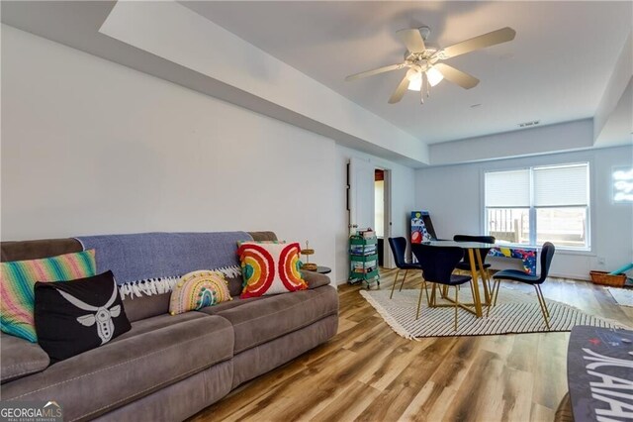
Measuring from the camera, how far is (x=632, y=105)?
10.2 ft

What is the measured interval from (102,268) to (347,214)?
3.58 m

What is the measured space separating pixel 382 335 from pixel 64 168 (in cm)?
287

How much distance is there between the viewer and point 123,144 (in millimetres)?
2324

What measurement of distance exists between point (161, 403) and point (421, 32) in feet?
10.3

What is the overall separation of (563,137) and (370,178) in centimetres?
324

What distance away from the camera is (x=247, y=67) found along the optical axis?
2.79 meters

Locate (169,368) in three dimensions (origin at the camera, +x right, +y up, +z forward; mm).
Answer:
(-733, -782, 1496)

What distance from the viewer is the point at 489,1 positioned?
87.1 inches

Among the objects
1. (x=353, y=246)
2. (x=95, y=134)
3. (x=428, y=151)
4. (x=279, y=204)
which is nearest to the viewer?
(x=95, y=134)

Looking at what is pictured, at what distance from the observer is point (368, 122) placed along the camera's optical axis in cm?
454

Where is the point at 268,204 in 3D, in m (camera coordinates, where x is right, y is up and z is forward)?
(-0.55, 0.07, 3.43)

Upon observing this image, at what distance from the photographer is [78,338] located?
54.7 inches

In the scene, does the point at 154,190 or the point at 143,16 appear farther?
the point at 154,190

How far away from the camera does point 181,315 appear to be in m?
1.98

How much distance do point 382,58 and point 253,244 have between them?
2.22 meters

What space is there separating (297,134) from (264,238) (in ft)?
4.99

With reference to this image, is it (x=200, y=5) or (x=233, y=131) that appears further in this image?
(x=233, y=131)

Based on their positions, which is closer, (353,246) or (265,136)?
(265,136)

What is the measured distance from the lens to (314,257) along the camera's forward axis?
4.03 meters

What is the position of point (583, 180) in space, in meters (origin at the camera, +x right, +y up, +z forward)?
(4.68, 0.53, 5.27)

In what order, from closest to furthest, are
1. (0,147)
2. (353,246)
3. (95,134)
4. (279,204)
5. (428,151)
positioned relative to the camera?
(0,147) → (95,134) → (279,204) → (353,246) → (428,151)

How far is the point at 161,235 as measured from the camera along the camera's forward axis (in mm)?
2293
